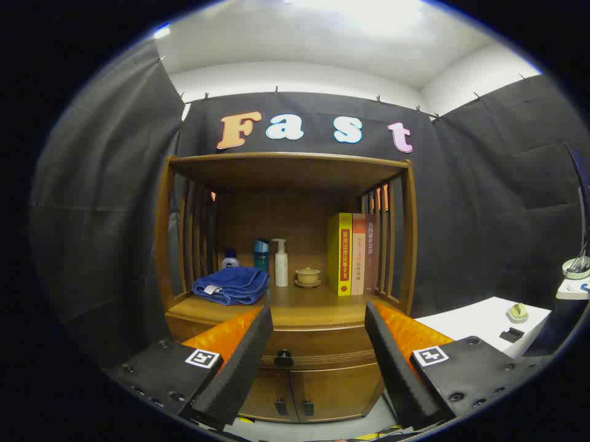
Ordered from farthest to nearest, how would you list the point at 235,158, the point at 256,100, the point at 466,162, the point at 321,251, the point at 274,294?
the point at 256,100, the point at 466,162, the point at 321,251, the point at 274,294, the point at 235,158

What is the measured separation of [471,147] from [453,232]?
2.834 feet

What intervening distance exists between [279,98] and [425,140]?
53.54 inches

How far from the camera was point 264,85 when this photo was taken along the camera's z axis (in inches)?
58.72

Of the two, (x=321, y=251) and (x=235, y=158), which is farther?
(x=321, y=251)

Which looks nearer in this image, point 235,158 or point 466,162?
point 235,158

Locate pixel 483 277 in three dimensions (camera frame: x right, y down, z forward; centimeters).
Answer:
(130.4, 44.5, 89.0)

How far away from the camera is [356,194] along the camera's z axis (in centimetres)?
77.9

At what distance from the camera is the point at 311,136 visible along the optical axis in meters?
1.39

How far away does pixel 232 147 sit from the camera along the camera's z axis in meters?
1.37

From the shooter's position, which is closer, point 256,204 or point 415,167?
point 256,204

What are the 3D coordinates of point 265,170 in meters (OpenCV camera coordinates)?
(-0.081, -0.157, 0.527)

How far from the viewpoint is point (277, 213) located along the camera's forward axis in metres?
0.79

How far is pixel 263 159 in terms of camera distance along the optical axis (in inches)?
17.74

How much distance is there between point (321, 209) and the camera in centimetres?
79.2

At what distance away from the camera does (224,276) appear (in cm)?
54.4

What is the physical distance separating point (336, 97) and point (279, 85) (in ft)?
1.83

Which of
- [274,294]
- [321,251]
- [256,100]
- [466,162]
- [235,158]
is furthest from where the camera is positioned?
[256,100]

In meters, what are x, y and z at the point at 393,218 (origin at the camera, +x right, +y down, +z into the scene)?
(0.271, -0.011, 0.510)

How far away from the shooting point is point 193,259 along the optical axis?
1.929ft

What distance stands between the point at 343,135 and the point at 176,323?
160.4cm

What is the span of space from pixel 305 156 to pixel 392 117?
160.2 centimetres

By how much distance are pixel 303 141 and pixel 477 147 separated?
4.679ft
